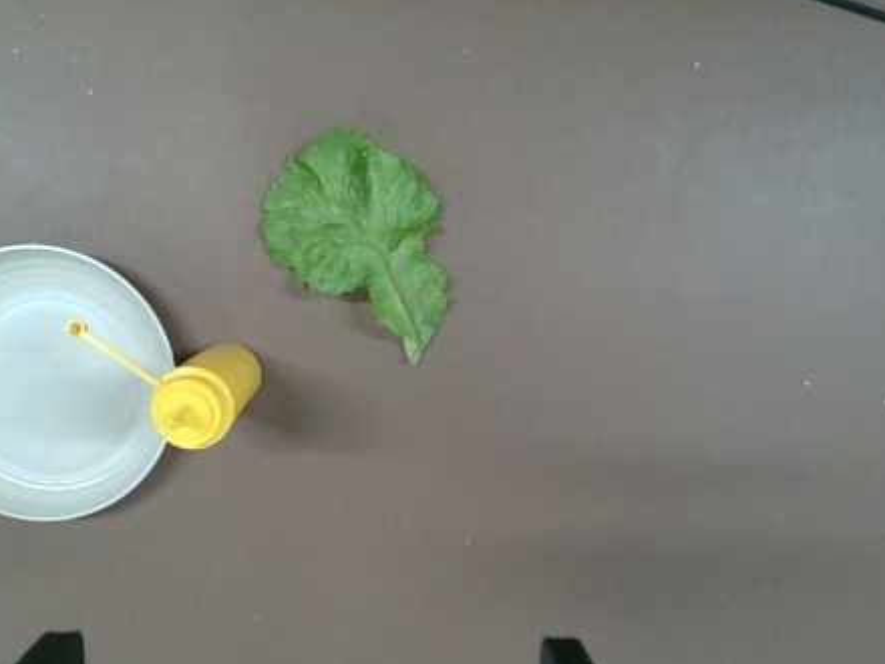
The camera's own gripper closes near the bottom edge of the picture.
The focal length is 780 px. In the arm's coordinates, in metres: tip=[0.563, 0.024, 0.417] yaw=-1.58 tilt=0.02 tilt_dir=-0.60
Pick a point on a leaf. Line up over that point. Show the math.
Leaf: pixel (350, 212)
Spot straight below the gripper: (345, 395)
Offset right in the image: about 0.006 m
Offset up in the image: about 0.133 m
Image right, in the arm's axes = (cos(yaw), sin(yaw)) = (cos(-1.58), sin(-1.58)) = (-0.009, -1.000)
Image up, in the arm's axes = (-sin(yaw), cos(yaw)) = (1.000, -0.009)
Move = offset right * image right + offset up * image up = 0.006 * (-0.009, -1.000) + 0.133 * (1.000, -0.009) = (0.133, -0.007) m
Goal = tip + move = (0.563, 0.024) + (0.133, -0.007) = (0.696, 0.017) m
Distance to move = sqrt(0.133^2 + (-0.007)^2) = 0.133 m
Lined up already (within 0.02 m)? 0.133 >= 0.02, so no
